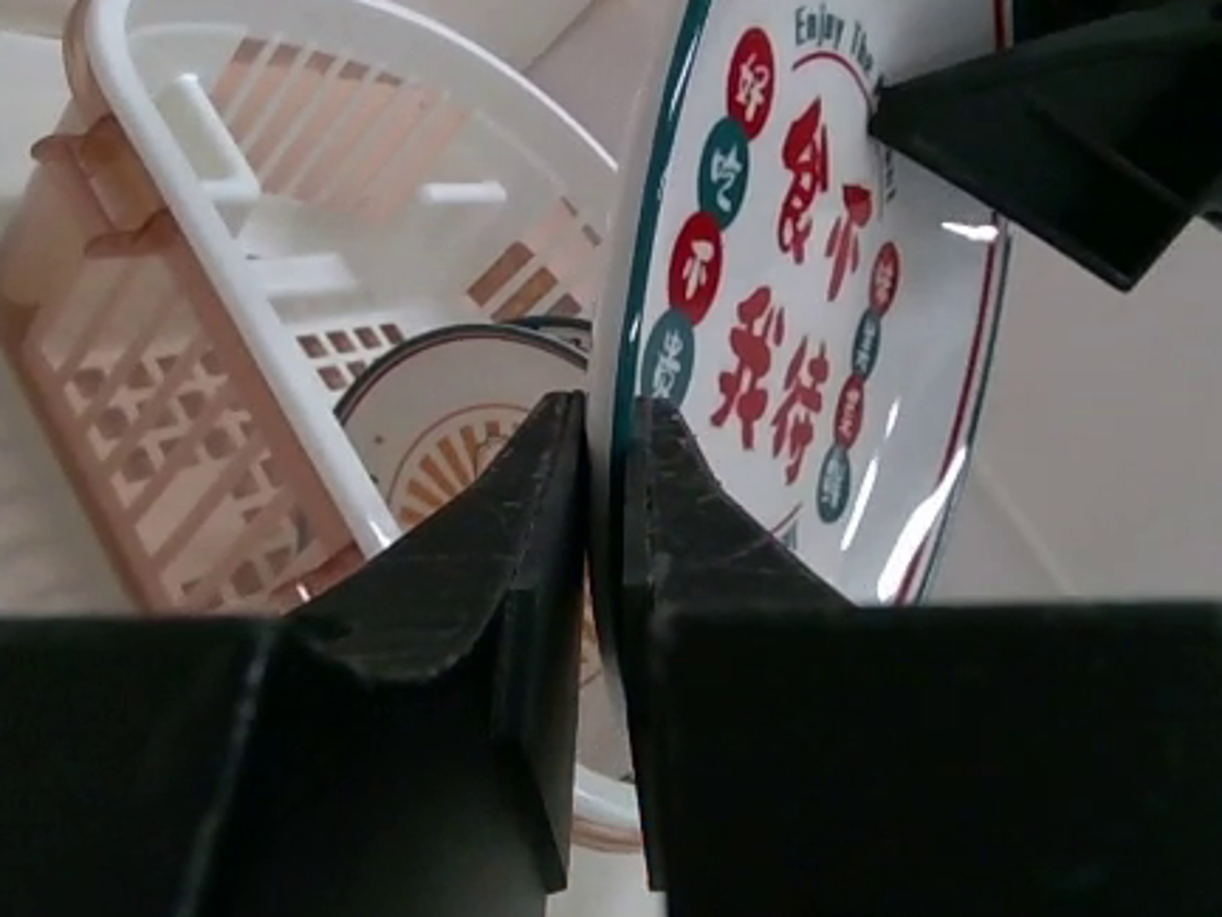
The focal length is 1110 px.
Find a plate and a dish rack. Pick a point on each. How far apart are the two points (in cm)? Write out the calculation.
Plate: at (805, 300), depth ≈ 21.3 cm
Dish rack: at (292, 179), depth ≈ 61.4 cm
Gap across the image ≈ 23.8 cm
Depth gap = 61.4 - 21.3 = 40.1 cm
Straight-line distance = √(gap across the image² + depth gap²) = √(23.8² + 40.1²) = 46.6 cm
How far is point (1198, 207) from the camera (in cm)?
24.9
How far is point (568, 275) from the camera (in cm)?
65.9
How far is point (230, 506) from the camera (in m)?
0.387
